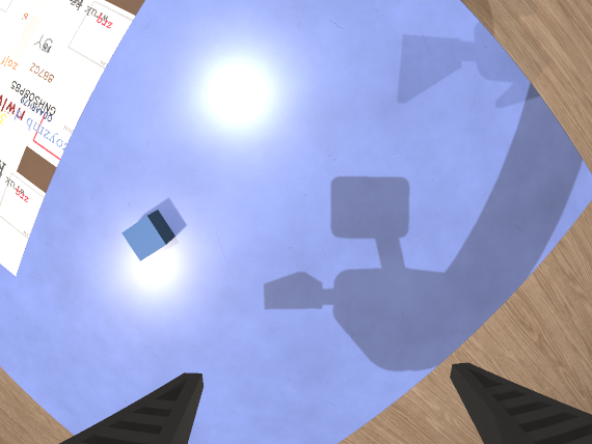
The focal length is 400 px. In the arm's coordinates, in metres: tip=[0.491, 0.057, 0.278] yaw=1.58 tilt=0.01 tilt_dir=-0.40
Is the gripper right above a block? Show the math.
Block: pixel (149, 234)
Going straight down, the gripper lands at: (303, 218)
Gap right in the image ≈ -0.112 m
Gap up in the image ≈ -0.005 m
Image right, in the arm's axes = (cos(yaw), sin(yaw)) = (cos(1.58), sin(1.58)) = (-0.009, 1.000)
Image up, in the arm's axes = (-sin(yaw), cos(yaw)) = (-1.000, -0.009)
Move = gap right × image right + gap up × image up = -0.112 × (-0.009, 1.000) + (-0.005) × (-1.000, -0.009) = (0.006, -0.112) m
Target = tip + move = (0.491, 0.057) + (0.006, -0.112) = (0.497, -0.055) m
Distance to move = √(0.006² + (-0.112)²) = 0.112 m
Lined up (within 0.02 m)? 0.112 ≥ 0.02, so no
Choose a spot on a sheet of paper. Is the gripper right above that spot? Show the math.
Sheet of paper: pixel (16, 85)
Going straight down, the gripper lands at: (303, 218)
Gap right in the image ≈ -0.245 m
Gap up in the image ≈ 0.121 m
Image right, in the arm's axes = (cos(yaw), sin(yaw)) = (cos(1.58), sin(1.58)) = (-0.009, 1.000)
Image up, in the arm's axes = (-sin(yaw), cos(yaw)) = (-1.000, -0.009)
Move = gap right × image right + gap up × image up = -0.245 × (-0.009, 1.000) + 0.121 × (-1.000, -0.009) = (-0.119, -0.246) m
Target = tip + move = (0.491, 0.057) + (-0.119, -0.246) = (0.372, -0.189) m
Distance to move = √((-0.119)² + (-0.246)²) = 0.273 m
Lined up (within 0.02 m)? 0.273 ≥ 0.02, so no
